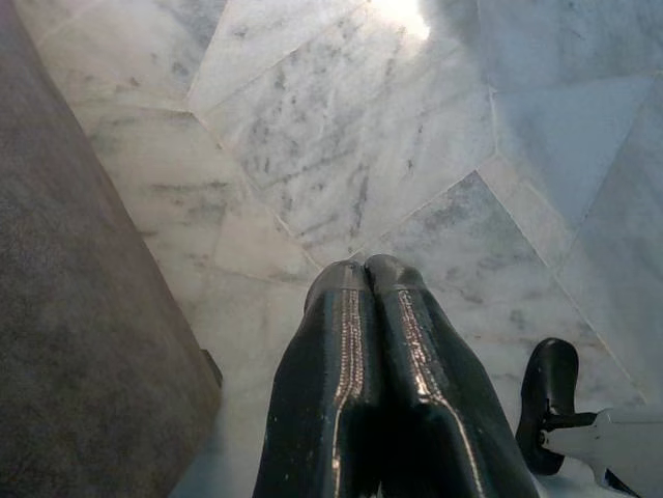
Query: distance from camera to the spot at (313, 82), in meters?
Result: 0.655m
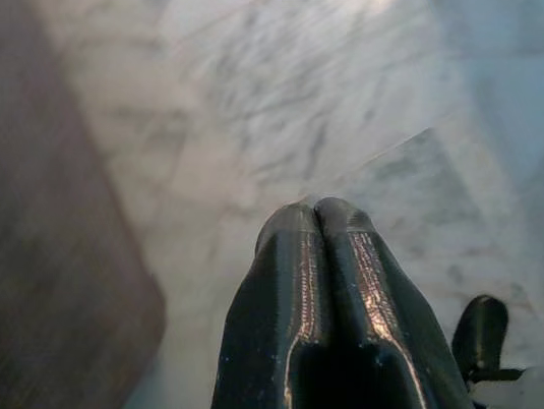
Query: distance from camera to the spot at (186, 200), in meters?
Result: 0.653m
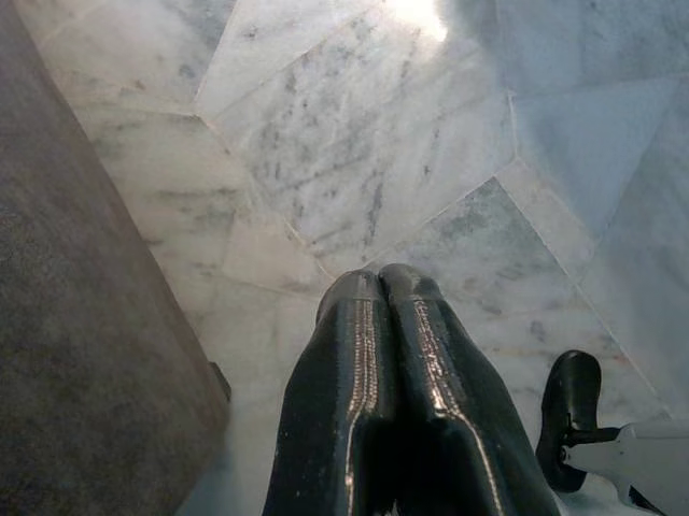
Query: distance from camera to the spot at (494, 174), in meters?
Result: 0.645m
